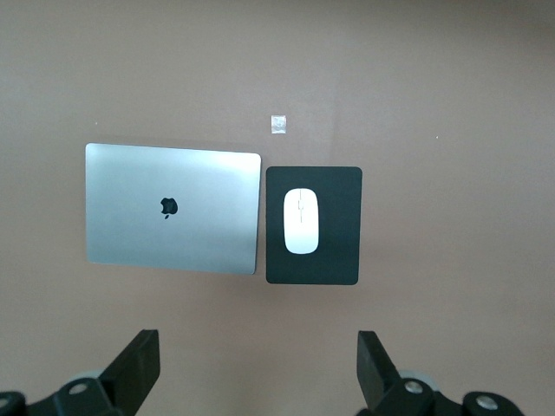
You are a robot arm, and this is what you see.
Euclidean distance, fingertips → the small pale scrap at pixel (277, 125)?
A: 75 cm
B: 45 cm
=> B
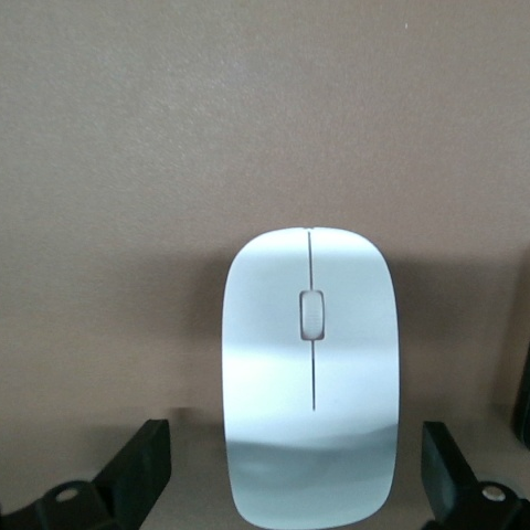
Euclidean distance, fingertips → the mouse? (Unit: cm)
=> 4 cm
